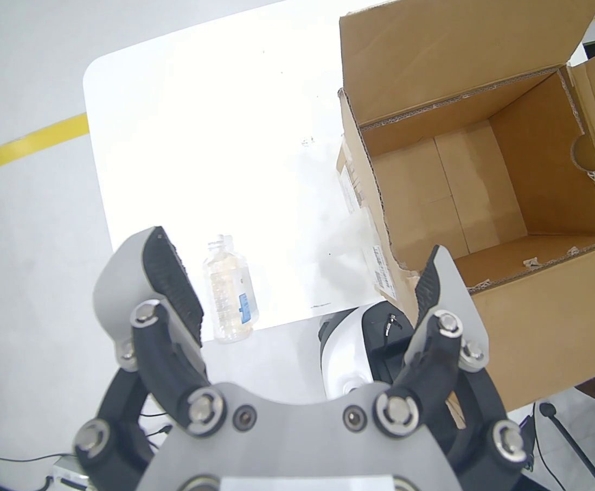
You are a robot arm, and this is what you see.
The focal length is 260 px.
Query: In terms of depth, which comes first from the camera: pixel [418, 174] or pixel [27, 281]?
Result: Pixel [418, 174].
Query: What's the 3D distance pixel [466, 14] to pixel [247, 59]?
Result: ~0.384 metres.
Query: Estimate the real-world distance between pixel [418, 174] and pixel [58, 74].
Result: ~1.644 metres.
